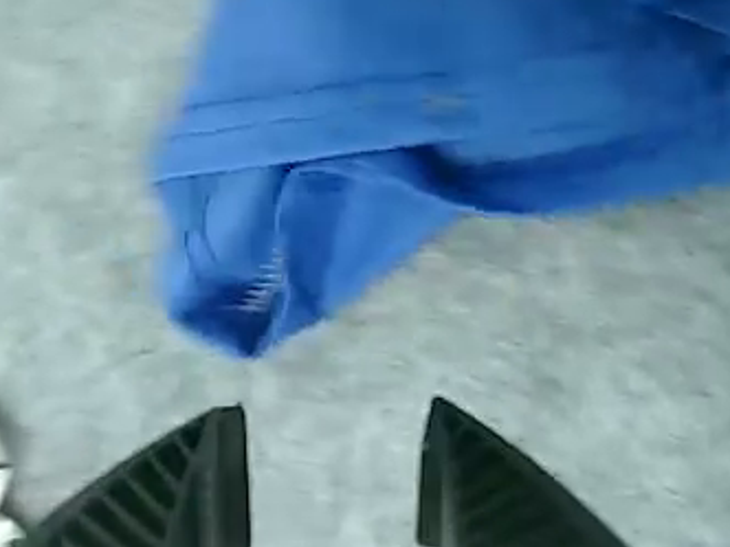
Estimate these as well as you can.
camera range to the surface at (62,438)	30.7 cm
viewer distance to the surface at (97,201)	29.8 cm
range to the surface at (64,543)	10.2 cm
